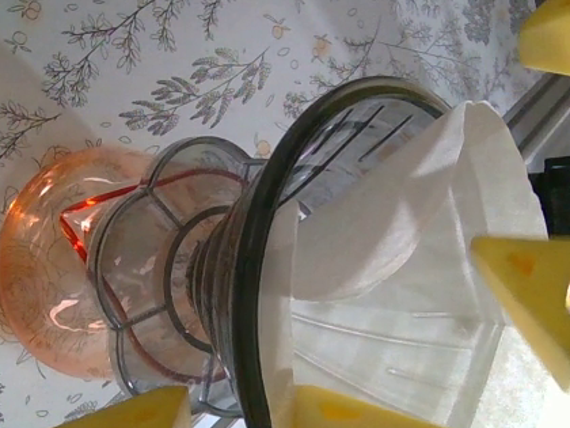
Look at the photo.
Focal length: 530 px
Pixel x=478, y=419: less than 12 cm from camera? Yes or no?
no
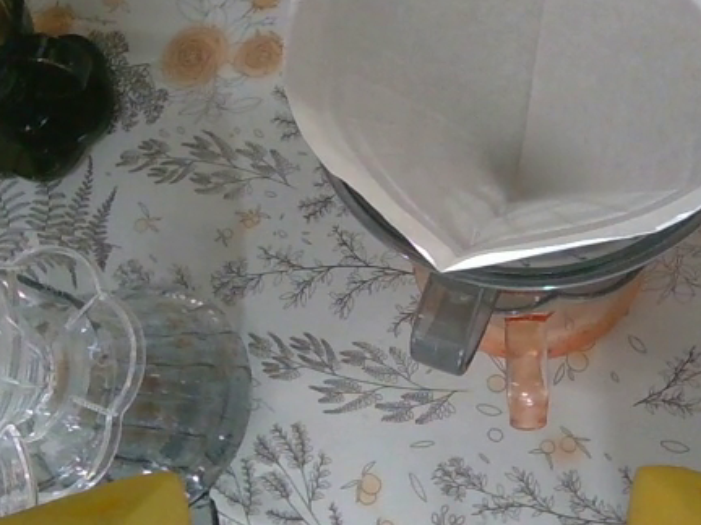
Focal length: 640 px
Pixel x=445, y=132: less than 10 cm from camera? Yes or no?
no
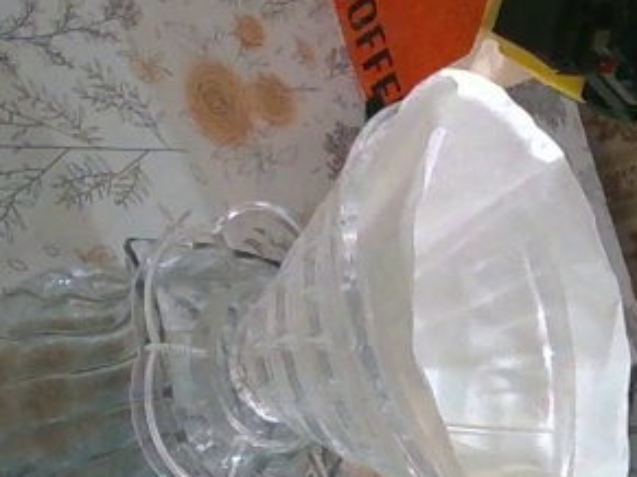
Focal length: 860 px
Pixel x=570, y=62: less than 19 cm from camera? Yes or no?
no
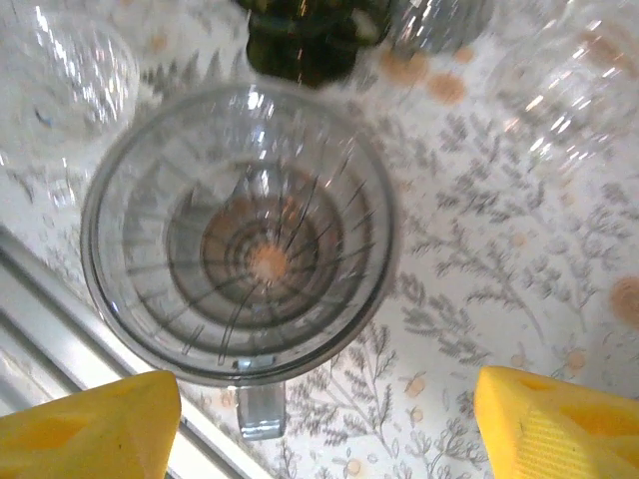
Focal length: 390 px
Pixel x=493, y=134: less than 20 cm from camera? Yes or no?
no
